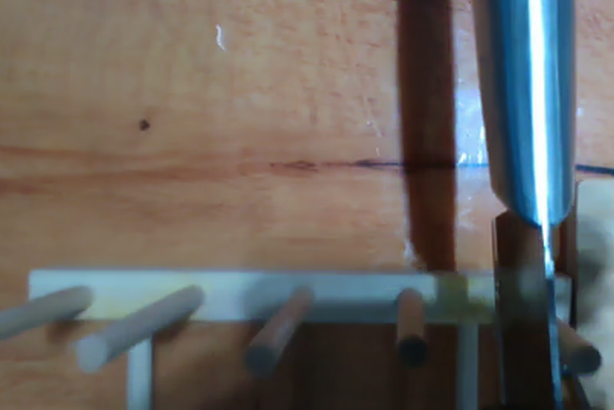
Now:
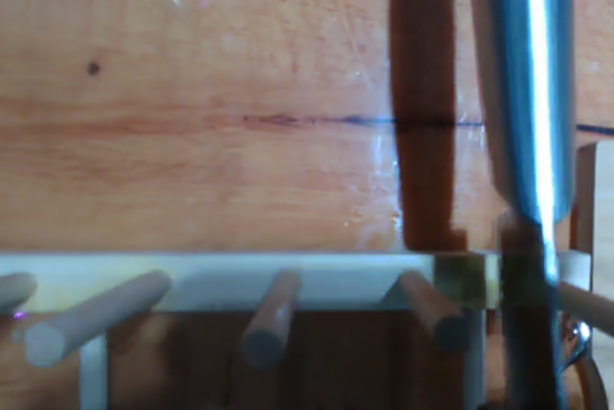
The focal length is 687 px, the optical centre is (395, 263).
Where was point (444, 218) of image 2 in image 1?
[446, 248]
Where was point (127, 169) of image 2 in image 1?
[173, 210]
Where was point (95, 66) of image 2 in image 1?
[145, 122]
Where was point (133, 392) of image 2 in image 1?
[178, 400]
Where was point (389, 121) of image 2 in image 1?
[397, 163]
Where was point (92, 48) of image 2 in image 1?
[143, 107]
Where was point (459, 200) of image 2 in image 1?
[460, 233]
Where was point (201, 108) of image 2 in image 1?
[235, 157]
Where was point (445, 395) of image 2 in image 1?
[448, 406]
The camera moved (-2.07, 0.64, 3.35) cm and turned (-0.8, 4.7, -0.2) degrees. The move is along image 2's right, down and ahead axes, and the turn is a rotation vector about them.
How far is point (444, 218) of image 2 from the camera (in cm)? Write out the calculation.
Match in image 1: (446, 248)
Lens distortion: small
Without the rotation = (446, 248) rotated by (0.8, -4.7, 0.2) degrees = (390, 239)
Parallax in x = 390 - 444 = -54 px
Pixels from centre = 390 - 395 = -5 px
Depth = (focal length × move right - pixels from centre × move ahead) / parallax = (687 × (-2.07) - (-5) × 3.35) / (-54) = (-1422.09 - (-16.75)) / (-54) = -1405.34 / (-54) = 26.0 cm
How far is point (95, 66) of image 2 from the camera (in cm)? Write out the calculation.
Match in image 1: (145, 122)
Lens distortion: small
Without the rotation = (145, 122) rotated by (0.8, -4.7, 0.2) degrees = (79, 106)
Parallax in y = 106 - 66 = 40 px
Pixels from centre = 106 - 263 = -157 px
Depth = (focal length × move down - pixels from centre × move ahead) / parallax = (687 × 0.64 - (-157) × 3.35) / 40 = (439.68 - (-525.95)) / 40 = 965.63 / 40 = 24.1 cm
